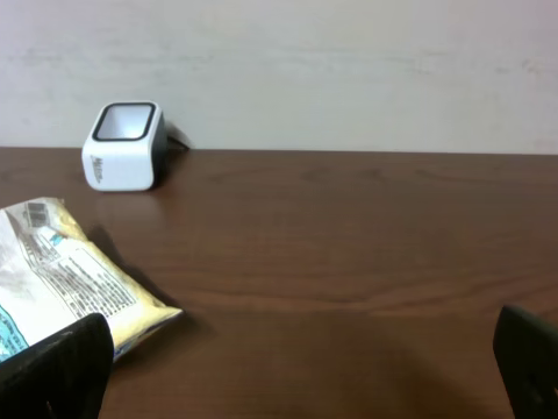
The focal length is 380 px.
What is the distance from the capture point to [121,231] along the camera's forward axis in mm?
431

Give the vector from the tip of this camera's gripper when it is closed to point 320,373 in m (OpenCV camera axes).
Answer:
(0.026, 0.084, 0.178)

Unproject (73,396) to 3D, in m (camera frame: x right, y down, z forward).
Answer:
(-0.044, 0.040, 0.083)

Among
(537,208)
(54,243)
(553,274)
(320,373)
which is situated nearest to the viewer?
(320,373)

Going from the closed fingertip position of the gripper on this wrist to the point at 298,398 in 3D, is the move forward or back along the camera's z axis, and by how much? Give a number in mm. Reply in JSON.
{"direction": "forward", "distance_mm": 162}

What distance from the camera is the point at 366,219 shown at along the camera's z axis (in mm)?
441

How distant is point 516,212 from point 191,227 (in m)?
0.391

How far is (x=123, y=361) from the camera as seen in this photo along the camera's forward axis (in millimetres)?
286

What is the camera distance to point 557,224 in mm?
423

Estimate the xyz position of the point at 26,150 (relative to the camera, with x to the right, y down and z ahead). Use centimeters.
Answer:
(-41.5, -9.7, 63.3)

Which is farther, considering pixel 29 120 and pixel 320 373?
pixel 29 120

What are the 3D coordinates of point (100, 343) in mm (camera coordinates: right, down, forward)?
(-42, 32, 91)

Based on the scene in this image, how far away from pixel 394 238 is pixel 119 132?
37.8cm

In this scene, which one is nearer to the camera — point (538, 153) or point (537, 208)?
point (537, 208)

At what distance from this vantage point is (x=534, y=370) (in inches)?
3.12

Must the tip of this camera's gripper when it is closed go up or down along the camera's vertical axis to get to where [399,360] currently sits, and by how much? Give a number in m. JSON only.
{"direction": "down", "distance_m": 0.079}

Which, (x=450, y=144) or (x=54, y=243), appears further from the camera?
(x=450, y=144)

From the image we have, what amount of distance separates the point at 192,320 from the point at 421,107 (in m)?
0.453

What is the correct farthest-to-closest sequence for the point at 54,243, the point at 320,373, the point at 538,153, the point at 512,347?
the point at 538,153
the point at 54,243
the point at 320,373
the point at 512,347

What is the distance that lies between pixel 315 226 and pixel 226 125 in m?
0.261

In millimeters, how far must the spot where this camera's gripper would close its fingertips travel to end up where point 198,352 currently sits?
220

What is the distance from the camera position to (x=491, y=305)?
0.322 m

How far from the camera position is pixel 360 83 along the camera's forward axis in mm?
552

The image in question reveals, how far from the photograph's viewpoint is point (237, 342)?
0.297m

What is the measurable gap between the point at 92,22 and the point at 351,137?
0.411 metres

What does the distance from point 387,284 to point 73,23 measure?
548mm

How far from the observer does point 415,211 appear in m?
0.453
